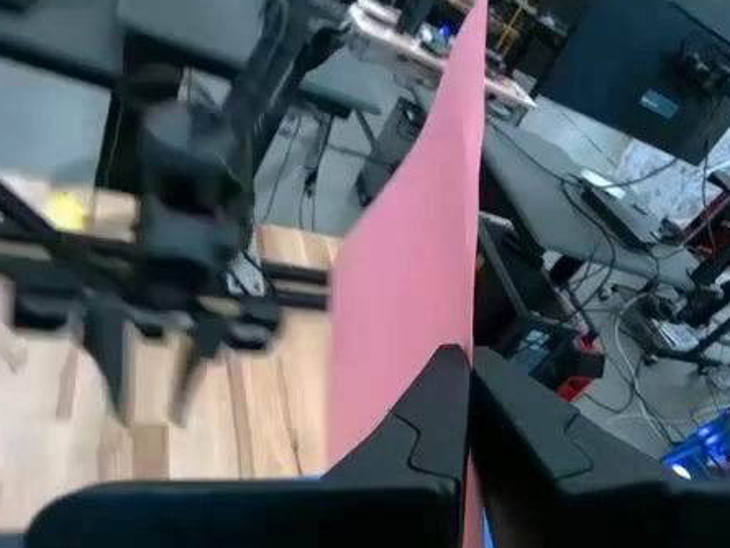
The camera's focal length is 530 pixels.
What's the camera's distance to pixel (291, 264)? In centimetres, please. 85 cm
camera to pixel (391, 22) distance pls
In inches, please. 105 in
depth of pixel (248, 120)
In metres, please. 0.51 m
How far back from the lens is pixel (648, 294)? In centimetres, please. 300 cm
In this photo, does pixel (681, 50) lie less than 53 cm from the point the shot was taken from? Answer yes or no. no
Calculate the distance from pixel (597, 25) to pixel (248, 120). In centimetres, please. 82 cm
